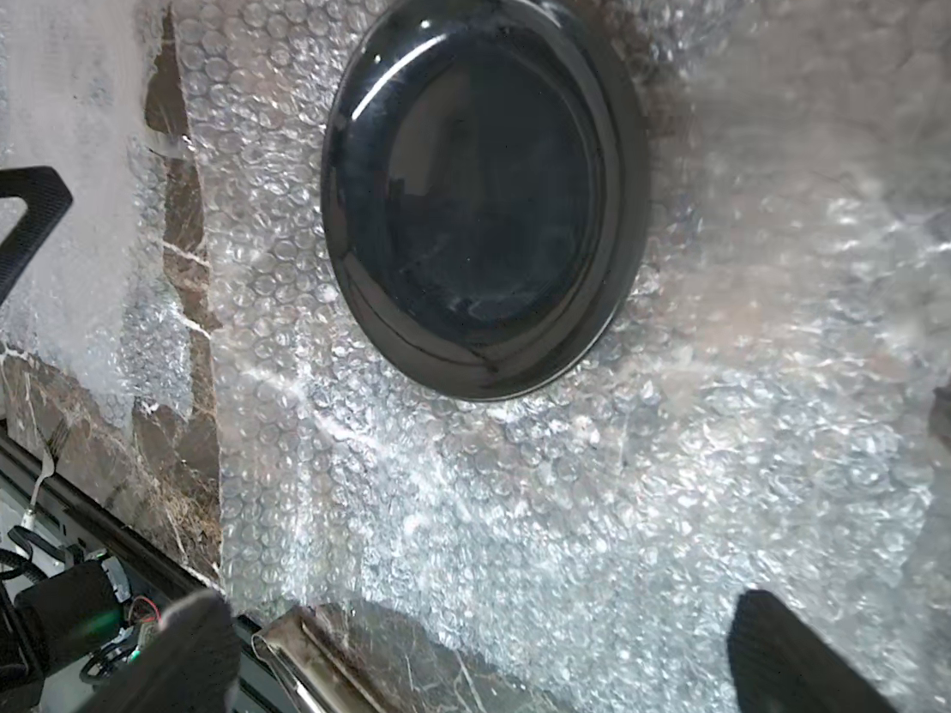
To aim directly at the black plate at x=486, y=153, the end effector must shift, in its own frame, up.
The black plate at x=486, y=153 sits 6.7 in from the gripper's fingertips.
